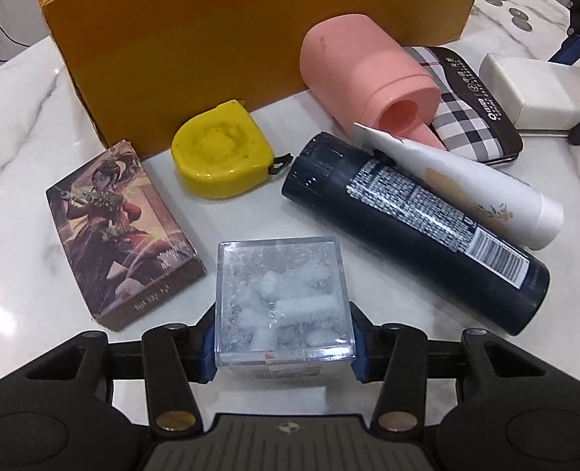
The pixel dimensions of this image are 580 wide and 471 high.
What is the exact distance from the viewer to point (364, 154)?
0.553ft

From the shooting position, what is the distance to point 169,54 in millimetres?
159

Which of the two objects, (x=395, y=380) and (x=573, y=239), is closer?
(x=395, y=380)

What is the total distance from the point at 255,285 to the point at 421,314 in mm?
88

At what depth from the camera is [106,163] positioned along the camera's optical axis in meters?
0.179

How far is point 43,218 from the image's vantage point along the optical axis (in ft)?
0.630

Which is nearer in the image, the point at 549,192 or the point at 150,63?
the point at 150,63

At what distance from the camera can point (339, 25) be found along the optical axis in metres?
0.185

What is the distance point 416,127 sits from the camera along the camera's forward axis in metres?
0.192

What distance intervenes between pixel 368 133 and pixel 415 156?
0.023 metres

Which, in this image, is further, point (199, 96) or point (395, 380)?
point (199, 96)

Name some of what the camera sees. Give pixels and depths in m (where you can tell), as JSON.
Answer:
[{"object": "clear plastic cube", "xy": [281, 303]}, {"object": "card box", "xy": [119, 232], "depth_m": 0.162}]

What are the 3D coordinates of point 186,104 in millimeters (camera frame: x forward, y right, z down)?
(191, -57, -71)

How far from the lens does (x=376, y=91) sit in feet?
0.548

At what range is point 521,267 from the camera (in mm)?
141

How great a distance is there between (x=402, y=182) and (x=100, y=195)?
0.144 m

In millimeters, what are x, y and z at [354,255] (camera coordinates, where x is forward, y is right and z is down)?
(179, 31, 10)

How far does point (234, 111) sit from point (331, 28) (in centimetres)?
7.2
